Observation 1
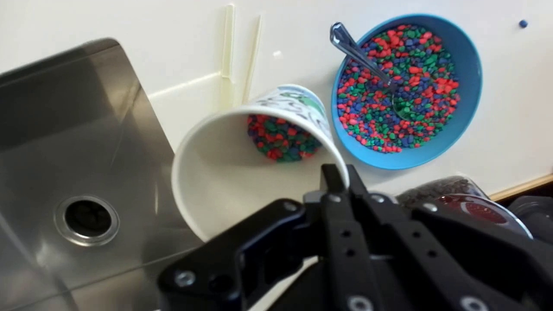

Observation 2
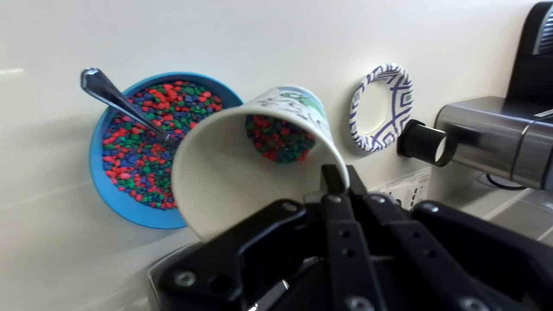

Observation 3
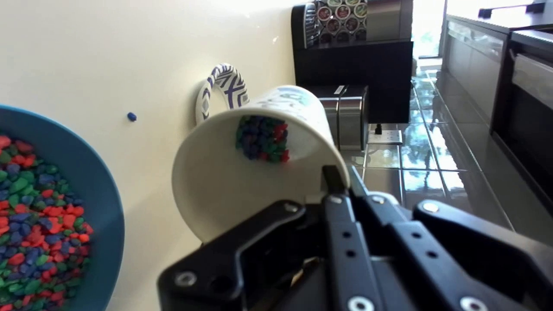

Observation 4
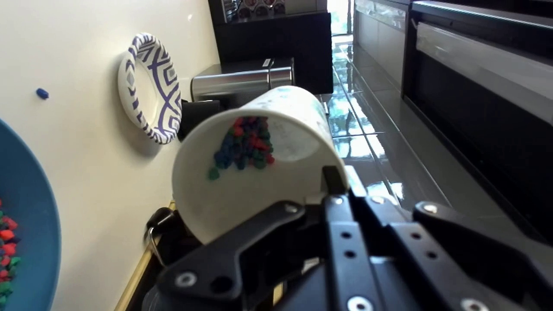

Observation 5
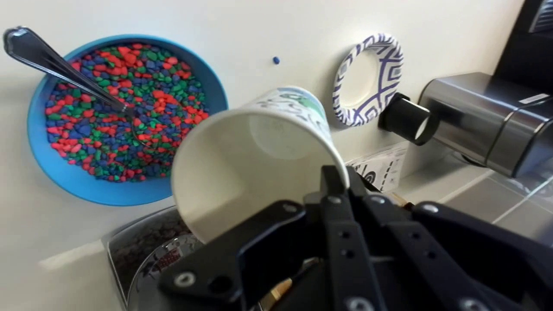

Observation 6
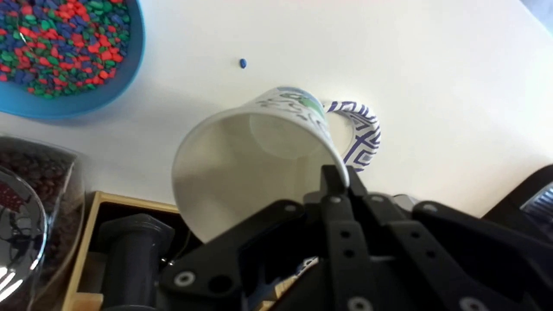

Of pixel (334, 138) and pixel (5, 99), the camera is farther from pixel (334, 138).
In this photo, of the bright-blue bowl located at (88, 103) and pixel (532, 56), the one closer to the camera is the bright-blue bowl located at (88, 103).
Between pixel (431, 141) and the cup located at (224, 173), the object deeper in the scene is pixel (431, 141).
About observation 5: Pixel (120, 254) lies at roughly 14 inches from the camera.
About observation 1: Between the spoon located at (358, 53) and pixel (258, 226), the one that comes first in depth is pixel (258, 226).
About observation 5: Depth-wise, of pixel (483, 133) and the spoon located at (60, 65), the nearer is the spoon located at (60, 65).
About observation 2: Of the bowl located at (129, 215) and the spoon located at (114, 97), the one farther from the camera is the bowl.
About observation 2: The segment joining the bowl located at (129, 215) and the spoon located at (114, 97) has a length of 5 inches.
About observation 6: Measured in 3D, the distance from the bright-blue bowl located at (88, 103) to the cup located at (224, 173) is 7 inches.
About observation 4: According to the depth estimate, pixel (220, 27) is 32 inches from the camera.
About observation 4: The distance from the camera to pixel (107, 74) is 15 inches.
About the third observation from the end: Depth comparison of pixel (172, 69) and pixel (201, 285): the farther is pixel (172, 69).
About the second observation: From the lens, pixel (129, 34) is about 13 inches away.
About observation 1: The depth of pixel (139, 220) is 26 inches.
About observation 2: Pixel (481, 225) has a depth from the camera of 4 inches.
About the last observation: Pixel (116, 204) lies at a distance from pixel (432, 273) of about 17 inches.
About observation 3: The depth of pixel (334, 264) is 3 inches.
